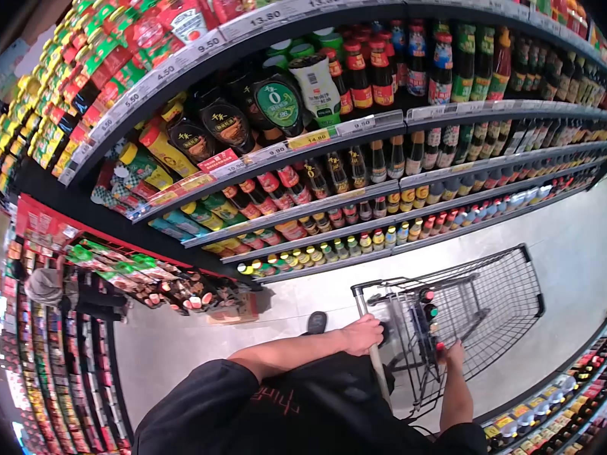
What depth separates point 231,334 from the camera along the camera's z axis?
162.4 cm

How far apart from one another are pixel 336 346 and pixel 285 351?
5.20 inches

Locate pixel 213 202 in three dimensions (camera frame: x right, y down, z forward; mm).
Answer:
(-294, -82, 719)

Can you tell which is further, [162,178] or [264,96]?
[162,178]

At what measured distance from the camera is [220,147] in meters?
0.495

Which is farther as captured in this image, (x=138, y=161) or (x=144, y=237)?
(x=144, y=237)

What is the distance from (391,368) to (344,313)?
0.489 metres

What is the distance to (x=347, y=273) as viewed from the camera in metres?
1.587

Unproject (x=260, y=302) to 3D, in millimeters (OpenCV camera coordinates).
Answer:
(-316, 550, 1634)

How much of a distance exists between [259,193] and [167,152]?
0.320 m

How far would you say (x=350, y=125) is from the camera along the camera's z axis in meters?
0.476

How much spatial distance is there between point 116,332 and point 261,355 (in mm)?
3036

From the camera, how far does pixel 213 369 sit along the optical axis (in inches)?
10.80

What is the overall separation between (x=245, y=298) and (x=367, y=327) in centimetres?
111.6

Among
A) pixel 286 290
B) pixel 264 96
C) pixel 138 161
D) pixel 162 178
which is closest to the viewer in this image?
pixel 264 96

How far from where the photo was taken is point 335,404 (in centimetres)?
27.2

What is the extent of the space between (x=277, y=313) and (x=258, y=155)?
1291 mm

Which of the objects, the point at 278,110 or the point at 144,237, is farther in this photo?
the point at 144,237

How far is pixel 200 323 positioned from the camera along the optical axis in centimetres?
178.7

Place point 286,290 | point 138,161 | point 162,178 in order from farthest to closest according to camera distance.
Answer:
point 286,290 > point 162,178 > point 138,161

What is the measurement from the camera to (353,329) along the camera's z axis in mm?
516

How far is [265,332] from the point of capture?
1520mm

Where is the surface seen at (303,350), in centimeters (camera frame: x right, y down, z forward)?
(-0.1, 24.6, 42.0)
